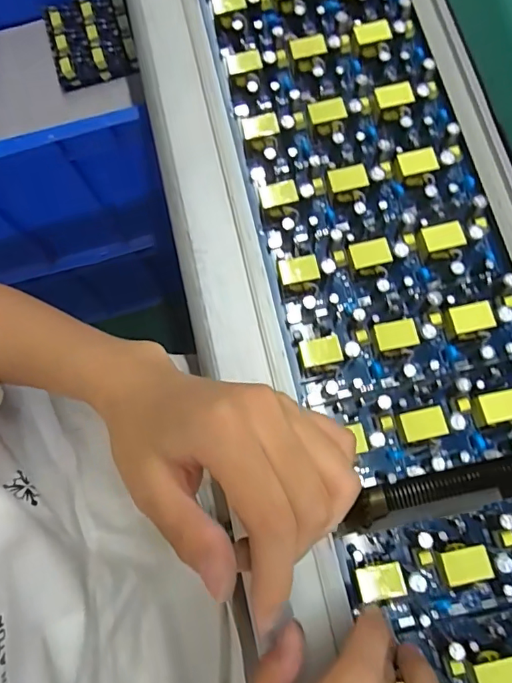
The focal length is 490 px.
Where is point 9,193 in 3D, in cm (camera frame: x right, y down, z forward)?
(-30.4, -18.2, 58.6)

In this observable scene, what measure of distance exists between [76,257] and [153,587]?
570 millimetres

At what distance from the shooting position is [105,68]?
0.74 meters

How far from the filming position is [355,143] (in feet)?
1.00

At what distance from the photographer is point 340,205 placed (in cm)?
29.7

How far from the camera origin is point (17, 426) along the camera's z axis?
373 mm

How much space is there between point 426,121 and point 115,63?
612 millimetres

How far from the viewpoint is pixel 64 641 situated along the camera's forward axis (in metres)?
0.27

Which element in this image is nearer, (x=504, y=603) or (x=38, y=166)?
(x=504, y=603)

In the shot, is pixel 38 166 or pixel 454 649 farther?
pixel 38 166

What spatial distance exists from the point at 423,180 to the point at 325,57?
105 millimetres

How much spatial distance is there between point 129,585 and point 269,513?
0.25 m

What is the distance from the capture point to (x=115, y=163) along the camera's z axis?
582 mm

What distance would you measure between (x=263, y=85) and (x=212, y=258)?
0.396ft

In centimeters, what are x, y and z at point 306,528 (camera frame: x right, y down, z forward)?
(1.7, 6.6, 17.2)

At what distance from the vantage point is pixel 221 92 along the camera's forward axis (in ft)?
1.06

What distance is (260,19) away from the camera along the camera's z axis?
325 mm

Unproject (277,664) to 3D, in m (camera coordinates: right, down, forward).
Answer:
(0.008, 0.139, 0.209)

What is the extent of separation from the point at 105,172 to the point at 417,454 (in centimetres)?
50.8

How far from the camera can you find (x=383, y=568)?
238 mm
